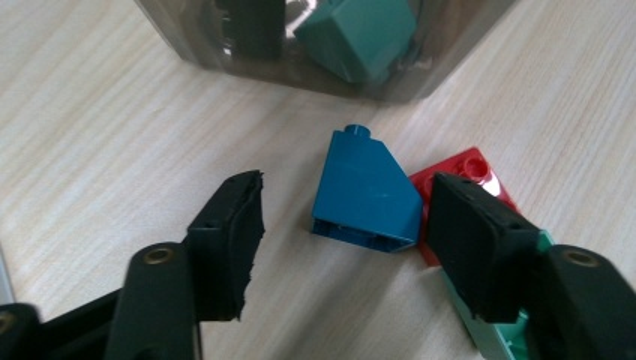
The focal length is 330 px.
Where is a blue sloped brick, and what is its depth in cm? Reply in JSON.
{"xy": [368, 189], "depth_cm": 9.8}
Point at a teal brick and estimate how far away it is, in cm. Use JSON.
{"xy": [501, 335], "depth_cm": 8.7}
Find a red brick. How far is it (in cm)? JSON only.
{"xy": [467, 168], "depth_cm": 10.1}
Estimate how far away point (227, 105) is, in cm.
14.0
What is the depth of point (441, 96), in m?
0.145
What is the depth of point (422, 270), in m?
0.122
